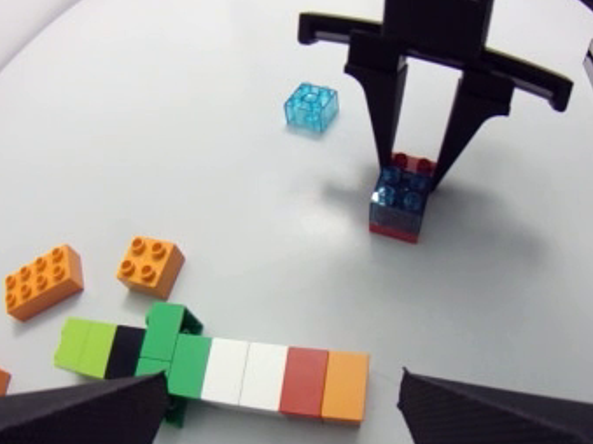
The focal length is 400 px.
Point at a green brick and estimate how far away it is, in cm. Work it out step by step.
Pixel: (191, 346)
Opposite edges: (182, 396), (194, 336)
Span in pixels = sqrt((194 - 182)^2 + (396 - 336)^2) = 61 px
Actual span: about 3.0 cm
Distance = focal length * actual span / span in pixels = 400 * 3.0 / 61 = 19.7 cm
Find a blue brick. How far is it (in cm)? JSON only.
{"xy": [312, 102], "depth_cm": 27.8}
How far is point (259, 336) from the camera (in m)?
0.22
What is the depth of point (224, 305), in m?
0.23
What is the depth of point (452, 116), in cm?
19.3
